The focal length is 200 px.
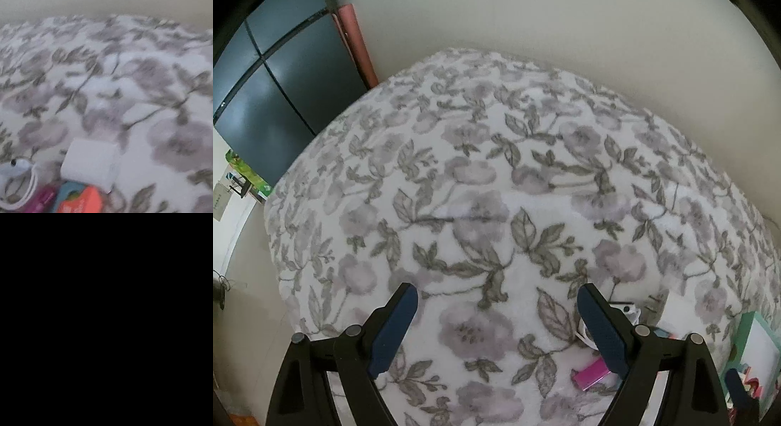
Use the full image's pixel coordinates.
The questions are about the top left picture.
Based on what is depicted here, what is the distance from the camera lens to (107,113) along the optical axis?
22.2 centimetres

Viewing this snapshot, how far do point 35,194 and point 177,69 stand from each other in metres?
0.227

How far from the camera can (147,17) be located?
39.0cm

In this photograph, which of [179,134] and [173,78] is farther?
[173,78]

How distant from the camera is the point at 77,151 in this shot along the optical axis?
169 mm

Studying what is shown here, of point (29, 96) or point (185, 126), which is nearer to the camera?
point (185, 126)

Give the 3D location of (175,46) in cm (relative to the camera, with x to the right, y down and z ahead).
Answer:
(10.6, -10.1, 30.1)

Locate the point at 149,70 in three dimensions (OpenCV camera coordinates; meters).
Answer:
(0.056, -0.049, 0.262)

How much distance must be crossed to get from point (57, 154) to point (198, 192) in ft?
0.472

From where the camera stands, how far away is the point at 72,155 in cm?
16.8

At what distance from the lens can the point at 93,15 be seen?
0.442 metres

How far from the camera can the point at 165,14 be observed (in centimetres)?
39.4

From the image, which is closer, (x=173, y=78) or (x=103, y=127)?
(x=103, y=127)

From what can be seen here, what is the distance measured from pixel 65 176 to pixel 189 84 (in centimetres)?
18.1

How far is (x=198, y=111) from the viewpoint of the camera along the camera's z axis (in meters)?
0.208

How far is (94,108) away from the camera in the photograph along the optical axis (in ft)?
0.759

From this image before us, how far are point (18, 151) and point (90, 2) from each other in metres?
0.392
